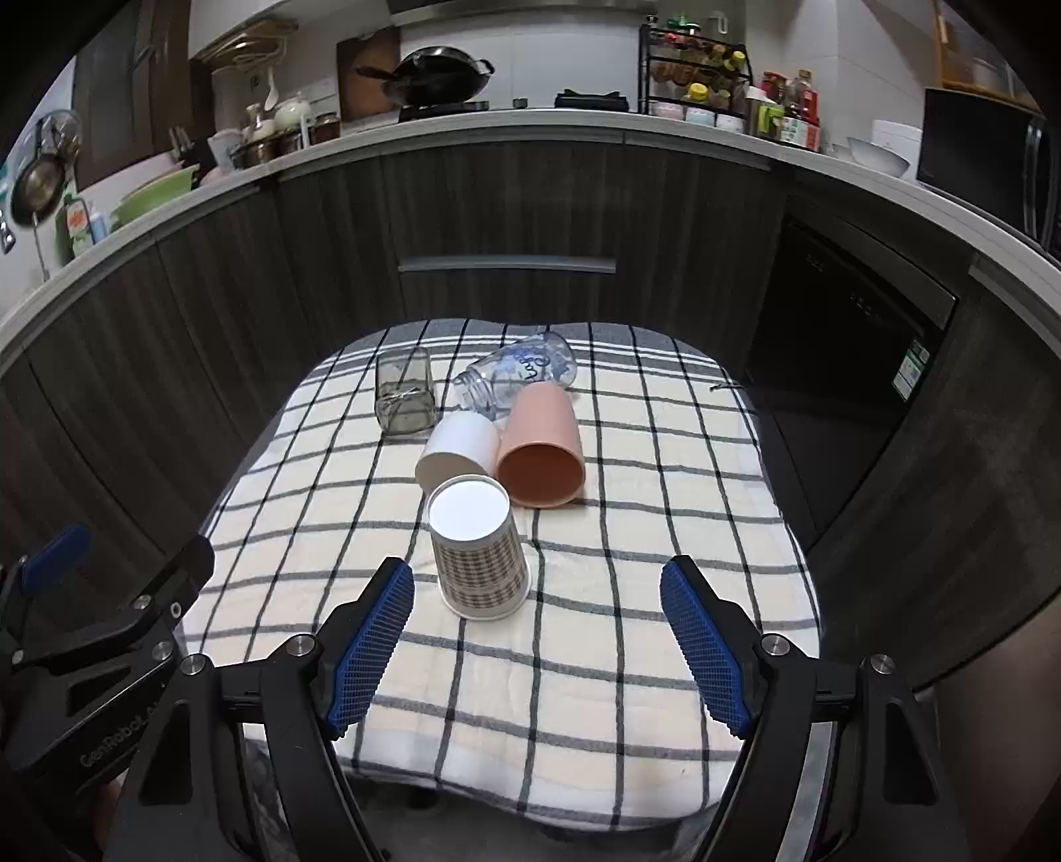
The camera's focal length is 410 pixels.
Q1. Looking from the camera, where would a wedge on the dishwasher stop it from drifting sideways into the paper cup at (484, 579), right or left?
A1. left

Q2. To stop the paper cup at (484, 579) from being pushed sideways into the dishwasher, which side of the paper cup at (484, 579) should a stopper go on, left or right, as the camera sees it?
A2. right

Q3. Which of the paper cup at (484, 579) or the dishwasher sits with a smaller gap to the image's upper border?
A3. the dishwasher

